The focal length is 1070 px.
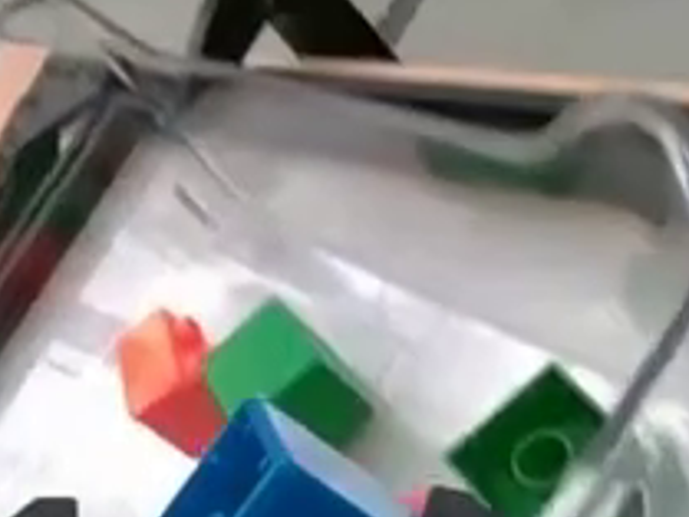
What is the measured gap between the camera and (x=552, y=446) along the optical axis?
0.240 meters

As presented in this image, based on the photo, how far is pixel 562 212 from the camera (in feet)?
1.025

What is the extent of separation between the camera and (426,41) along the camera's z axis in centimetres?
192.7

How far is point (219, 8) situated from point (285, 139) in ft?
0.207

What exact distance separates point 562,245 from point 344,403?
0.073 m

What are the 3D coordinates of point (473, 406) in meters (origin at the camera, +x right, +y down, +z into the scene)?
(0.033, 0.040, 0.290)

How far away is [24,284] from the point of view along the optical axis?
442 mm

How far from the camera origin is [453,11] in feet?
6.351

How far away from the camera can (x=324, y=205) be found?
37.2cm

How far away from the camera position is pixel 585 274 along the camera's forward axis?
0.970 ft

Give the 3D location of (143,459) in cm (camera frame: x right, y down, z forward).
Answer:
(-6.7, 6.7, 34.8)

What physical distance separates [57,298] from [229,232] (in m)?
0.091

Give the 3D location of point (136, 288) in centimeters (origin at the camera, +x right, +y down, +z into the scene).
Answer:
(-8.0, 1.1, 40.5)

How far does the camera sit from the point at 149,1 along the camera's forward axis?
8.607ft

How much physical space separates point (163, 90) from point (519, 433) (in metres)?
0.249

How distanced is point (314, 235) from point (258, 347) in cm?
7.3

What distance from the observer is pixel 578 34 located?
1736mm
